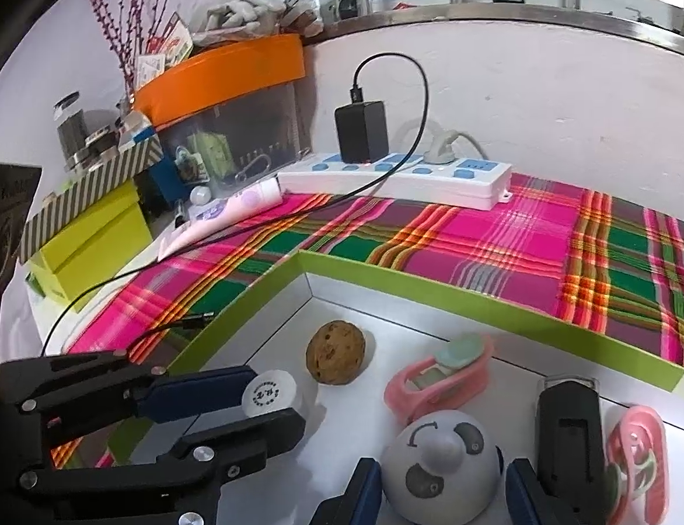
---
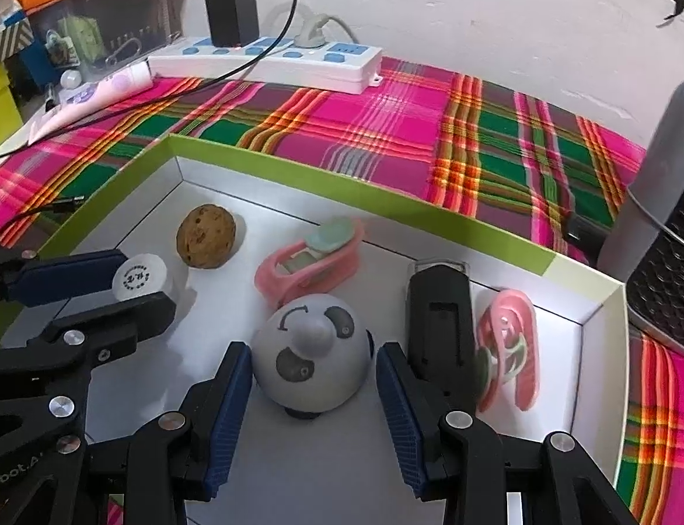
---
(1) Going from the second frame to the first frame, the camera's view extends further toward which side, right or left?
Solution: left
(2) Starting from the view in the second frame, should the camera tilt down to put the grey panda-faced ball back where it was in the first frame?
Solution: no
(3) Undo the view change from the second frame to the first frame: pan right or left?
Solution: right
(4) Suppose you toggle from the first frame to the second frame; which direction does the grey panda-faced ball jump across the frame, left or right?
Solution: left
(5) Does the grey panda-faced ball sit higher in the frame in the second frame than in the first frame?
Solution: yes
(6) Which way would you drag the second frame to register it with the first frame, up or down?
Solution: down
